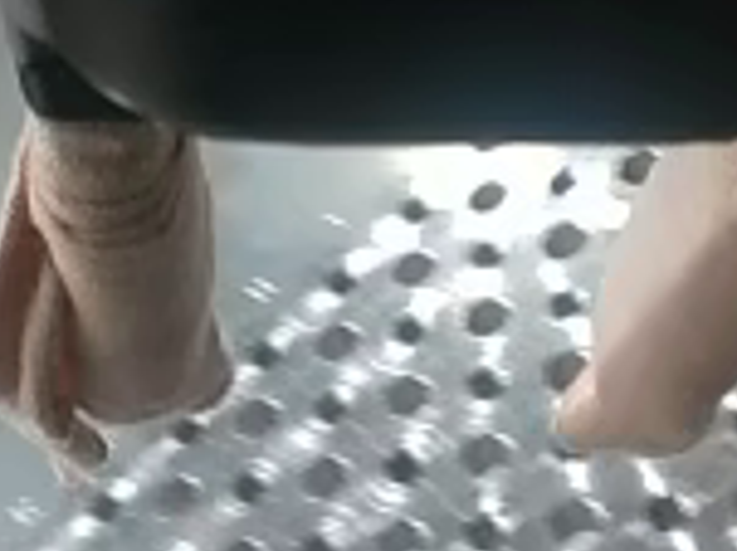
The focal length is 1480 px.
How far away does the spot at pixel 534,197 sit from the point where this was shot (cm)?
about 27.1 cm
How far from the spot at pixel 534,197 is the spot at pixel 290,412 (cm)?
about 5.9 cm
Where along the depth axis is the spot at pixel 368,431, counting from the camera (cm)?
about 25.2 cm
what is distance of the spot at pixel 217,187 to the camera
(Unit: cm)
about 30.5 cm
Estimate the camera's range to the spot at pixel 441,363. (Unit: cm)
about 25.5 cm
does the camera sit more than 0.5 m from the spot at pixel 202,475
no
